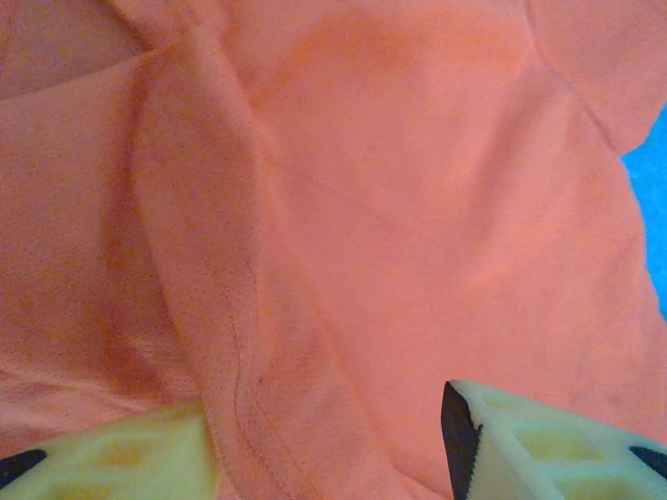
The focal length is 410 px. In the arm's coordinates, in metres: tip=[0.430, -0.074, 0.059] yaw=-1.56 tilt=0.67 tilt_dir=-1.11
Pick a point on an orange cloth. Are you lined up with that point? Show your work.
Orange cloth: pixel (311, 213)
Going straight down, the gripper lands at: (256, 344)
Offset right in the picture ≈ 0.023 m
Offset up in the picture ≈ 0.039 m
Picture right, in the arm's axes = (cos(yaw), sin(yaw)) = (cos(-1.56), sin(-1.56)) = (0.011, -1.000)
Picture up, in the arm's axes = (-sin(yaw), cos(yaw)) = (1.000, 0.011)
Move = offset right × picture right + offset up × picture up = 0.023 × (0.011, -1.000) + 0.039 × (1.000, 0.011) = (0.039, -0.023) m
New position = tip + move = (0.430, -0.074) + (0.039, -0.023) = (0.469, -0.097) m
Distance to move = √(0.039² + (-0.023)²) = 0.045 m
Lined up (within 0.02 m)? 0.045 ≥ 0.02, so no
